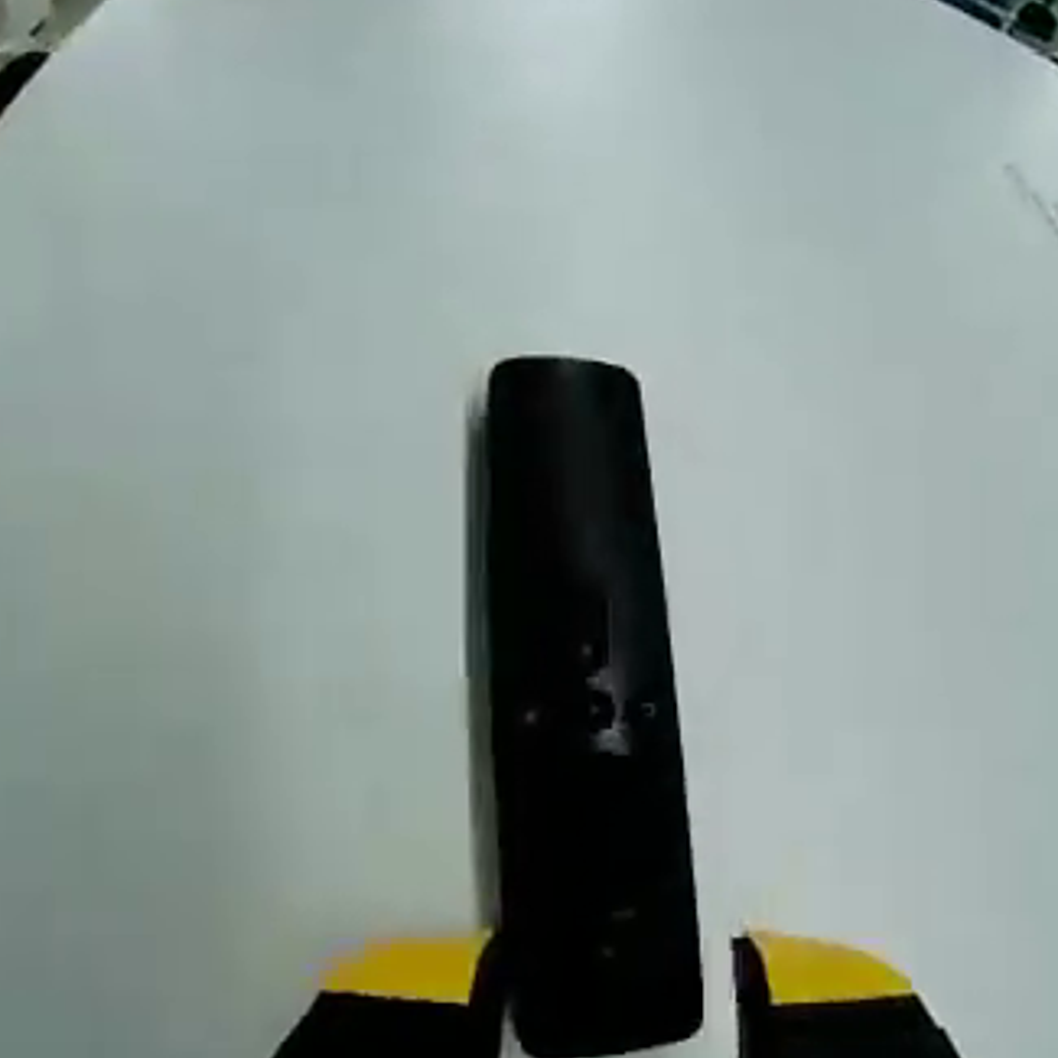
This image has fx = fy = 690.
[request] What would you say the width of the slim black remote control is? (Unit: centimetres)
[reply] 3.6
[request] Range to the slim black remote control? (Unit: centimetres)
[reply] 12.6
